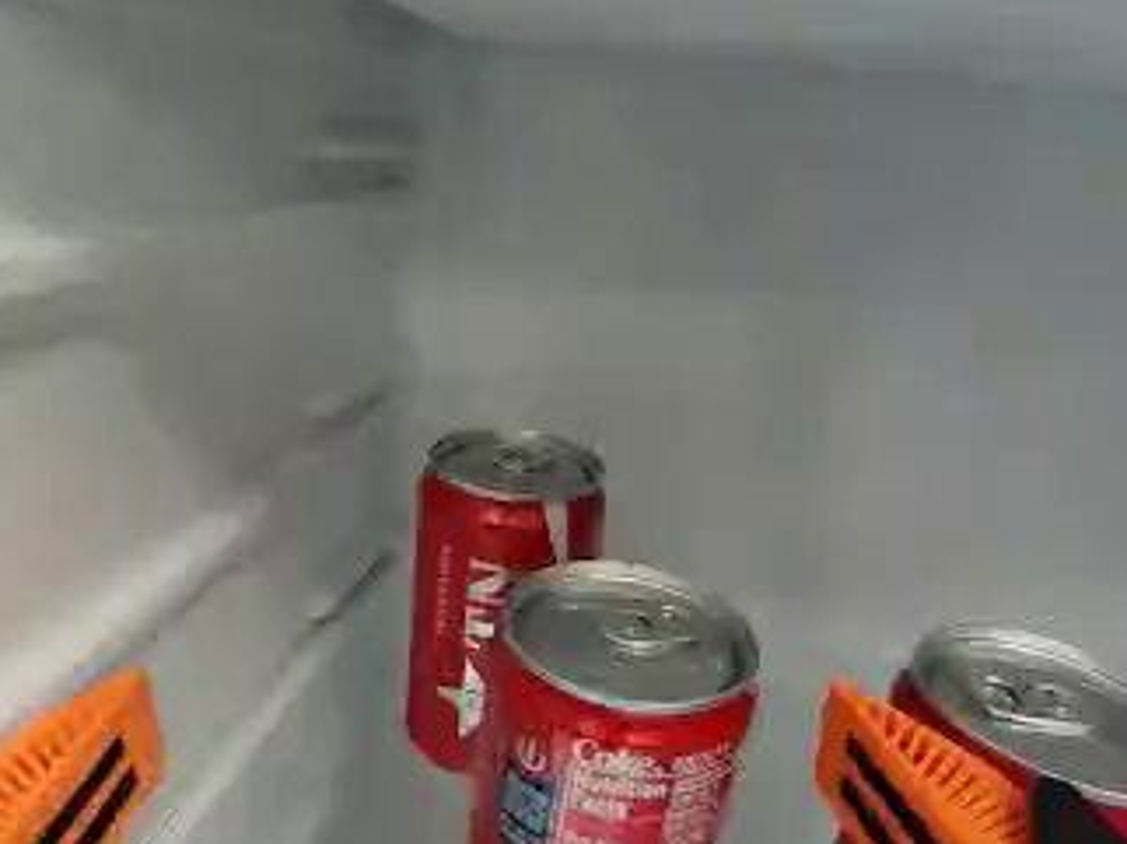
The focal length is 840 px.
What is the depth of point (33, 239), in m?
0.16
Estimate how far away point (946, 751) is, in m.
0.15
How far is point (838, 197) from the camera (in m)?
0.32
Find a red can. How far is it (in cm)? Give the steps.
Pixel: (624, 667)
Edges: (477, 787), (718, 830)
Size in pixels = √((718 − 477)² + (830 − 787)²) = 245 px
Real size ≈ 5.0 cm
Depth = focal length × real size ÷ size in pixels = 840 × 5.0 ÷ 245 = 17.1 cm
